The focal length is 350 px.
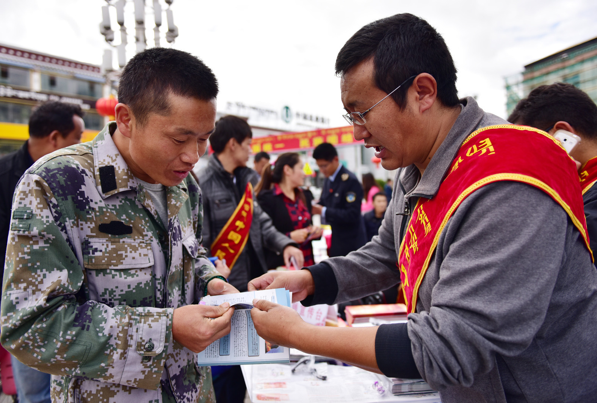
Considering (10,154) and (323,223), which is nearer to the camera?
(10,154)

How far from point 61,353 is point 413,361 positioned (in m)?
1.02

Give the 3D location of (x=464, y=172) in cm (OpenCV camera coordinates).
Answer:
(50, -9, 104)

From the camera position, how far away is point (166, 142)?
4.07ft

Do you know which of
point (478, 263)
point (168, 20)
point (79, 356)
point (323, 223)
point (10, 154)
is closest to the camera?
point (478, 263)

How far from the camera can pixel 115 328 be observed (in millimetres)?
1081

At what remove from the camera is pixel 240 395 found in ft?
8.87

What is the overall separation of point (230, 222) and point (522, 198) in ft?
7.53

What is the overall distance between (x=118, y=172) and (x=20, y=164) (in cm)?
197

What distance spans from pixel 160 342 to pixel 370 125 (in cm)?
103

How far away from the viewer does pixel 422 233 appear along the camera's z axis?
1.18 metres

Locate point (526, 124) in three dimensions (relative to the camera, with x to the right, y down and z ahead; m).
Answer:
(1.40, -0.47, 2.12)

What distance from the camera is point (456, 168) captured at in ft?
3.62

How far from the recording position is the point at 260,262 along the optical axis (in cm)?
322

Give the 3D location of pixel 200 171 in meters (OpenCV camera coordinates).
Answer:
(-0.94, -0.29, 3.35)

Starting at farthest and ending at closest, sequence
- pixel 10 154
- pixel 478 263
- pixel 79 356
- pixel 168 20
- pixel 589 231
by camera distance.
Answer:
pixel 168 20, pixel 10 154, pixel 589 231, pixel 79 356, pixel 478 263

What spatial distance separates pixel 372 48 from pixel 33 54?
32.0m

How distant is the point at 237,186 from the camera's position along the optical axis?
326cm

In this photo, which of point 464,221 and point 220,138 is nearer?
point 464,221

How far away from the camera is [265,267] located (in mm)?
3232

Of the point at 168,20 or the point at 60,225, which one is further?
the point at 168,20

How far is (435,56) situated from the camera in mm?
1206

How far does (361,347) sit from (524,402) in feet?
1.64
